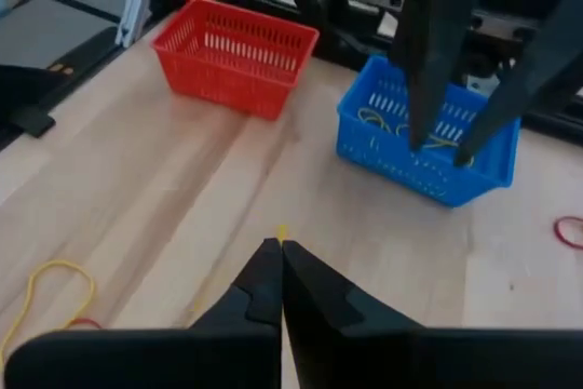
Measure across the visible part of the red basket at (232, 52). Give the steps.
Real size ≈ 16.6 cm
Edge pixels: (159, 35), (298, 76)
Size in the image = √((298 - 159)² + (76 - 35)²) = 145 px
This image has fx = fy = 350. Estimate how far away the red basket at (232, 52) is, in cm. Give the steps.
Distance = focal length × real size / size in the image = 350 × 16.6 / 145 = 40.1 cm
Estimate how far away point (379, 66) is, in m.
0.37
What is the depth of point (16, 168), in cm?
31.0
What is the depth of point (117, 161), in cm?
32.5
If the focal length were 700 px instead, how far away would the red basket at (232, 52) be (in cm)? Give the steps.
Distance = focal length × real size / size in the image = 700 × 16.6 / 145 = 80.1 cm
